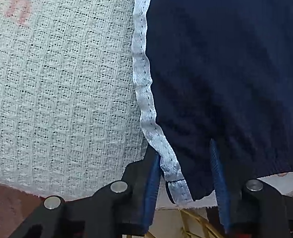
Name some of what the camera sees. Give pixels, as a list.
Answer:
- white waffle blanket [26,81]

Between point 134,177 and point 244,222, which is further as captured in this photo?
point 134,177

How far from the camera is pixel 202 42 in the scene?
131 millimetres

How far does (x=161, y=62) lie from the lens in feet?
0.412

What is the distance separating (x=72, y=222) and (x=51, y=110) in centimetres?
7.0

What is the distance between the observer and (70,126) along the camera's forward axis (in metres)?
0.128

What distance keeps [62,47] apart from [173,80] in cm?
6.9

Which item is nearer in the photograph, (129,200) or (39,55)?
(129,200)

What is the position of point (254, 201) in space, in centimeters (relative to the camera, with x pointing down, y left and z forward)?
(3.2, -3.9, 7.3)

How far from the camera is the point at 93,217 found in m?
0.075

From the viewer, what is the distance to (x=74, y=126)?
12.9 cm

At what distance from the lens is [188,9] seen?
0.126 meters

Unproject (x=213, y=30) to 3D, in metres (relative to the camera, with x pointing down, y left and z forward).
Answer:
(-0.056, -0.042, 0.131)

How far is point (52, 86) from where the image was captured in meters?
0.122

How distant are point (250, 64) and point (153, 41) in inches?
2.69

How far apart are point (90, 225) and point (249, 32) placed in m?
0.144

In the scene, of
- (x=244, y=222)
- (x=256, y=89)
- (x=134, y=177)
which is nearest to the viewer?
(x=244, y=222)

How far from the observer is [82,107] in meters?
0.129
